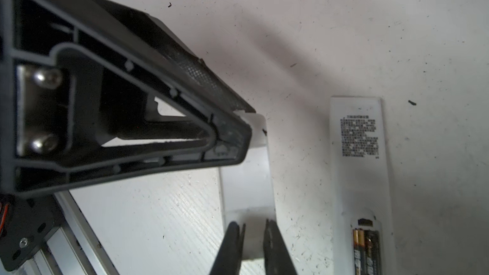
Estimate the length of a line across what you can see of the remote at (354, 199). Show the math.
True span ≈ 4.8 cm
Opposite edges: (334, 200), (391, 199)
Apparent span = √((391 - 334)² + (200 - 199)²) = 57 px
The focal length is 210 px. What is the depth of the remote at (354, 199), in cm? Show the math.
Distance from the camera = focal length × true span / apparent span = 210 × 4.8 / 57 = 17.7 cm
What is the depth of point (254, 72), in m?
0.258
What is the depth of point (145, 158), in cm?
7.9
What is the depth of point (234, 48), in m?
0.271
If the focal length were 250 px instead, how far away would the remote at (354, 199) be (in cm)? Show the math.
Distance from the camera = focal length × true span / apparent span = 250 × 4.8 / 57 = 21.1 cm
